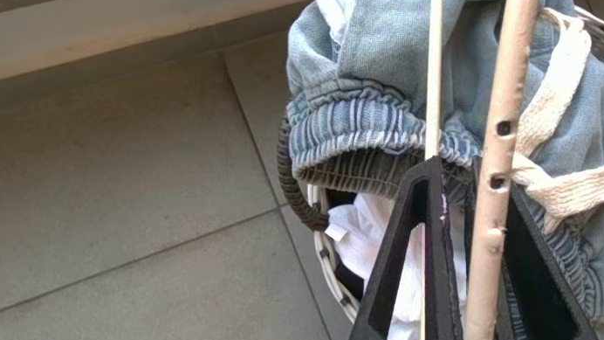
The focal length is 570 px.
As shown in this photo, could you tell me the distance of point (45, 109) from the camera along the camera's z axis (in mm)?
817

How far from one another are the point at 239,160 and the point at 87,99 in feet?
0.693

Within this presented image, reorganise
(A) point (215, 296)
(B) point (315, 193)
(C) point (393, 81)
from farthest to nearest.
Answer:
(A) point (215, 296) → (B) point (315, 193) → (C) point (393, 81)

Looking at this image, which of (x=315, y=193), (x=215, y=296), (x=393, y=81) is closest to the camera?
(x=393, y=81)

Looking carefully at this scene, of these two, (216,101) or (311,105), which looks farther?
(216,101)

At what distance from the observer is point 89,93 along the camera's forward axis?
32.50 inches

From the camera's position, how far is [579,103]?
0.370m

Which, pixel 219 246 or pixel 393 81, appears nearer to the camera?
pixel 393 81

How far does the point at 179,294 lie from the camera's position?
0.785m

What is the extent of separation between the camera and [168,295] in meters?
0.784

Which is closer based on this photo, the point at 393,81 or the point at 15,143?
the point at 393,81

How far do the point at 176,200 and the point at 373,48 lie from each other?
1.694ft

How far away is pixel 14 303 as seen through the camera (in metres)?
0.772

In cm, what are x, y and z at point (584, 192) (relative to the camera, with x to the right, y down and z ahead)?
(18.4, 1.4, 34.6)

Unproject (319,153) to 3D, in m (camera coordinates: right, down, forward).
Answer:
(0.012, -0.010, 0.364)

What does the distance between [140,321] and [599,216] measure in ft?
1.964

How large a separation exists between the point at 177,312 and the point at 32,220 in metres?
0.215

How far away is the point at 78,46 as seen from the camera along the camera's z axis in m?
0.736

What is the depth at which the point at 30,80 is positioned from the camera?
2.542ft

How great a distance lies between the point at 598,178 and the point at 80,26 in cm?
57.0

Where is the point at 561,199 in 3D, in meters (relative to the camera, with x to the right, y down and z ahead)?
(0.164, 0.018, 0.339)

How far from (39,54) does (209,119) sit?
21.2cm

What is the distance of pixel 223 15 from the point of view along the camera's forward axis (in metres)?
0.775
